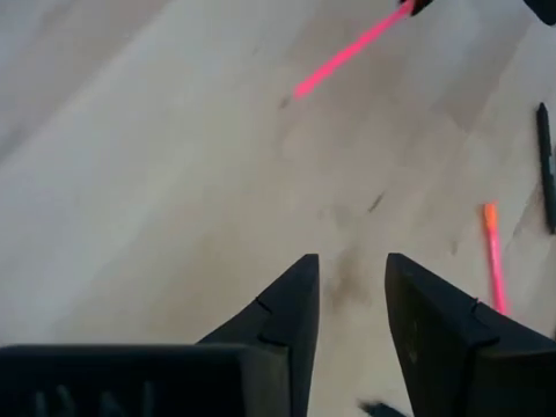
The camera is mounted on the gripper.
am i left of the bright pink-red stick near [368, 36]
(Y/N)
Y
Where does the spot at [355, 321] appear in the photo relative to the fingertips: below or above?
below
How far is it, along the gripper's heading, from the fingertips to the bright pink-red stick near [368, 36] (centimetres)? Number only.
30.4
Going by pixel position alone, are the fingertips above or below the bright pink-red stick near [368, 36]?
below
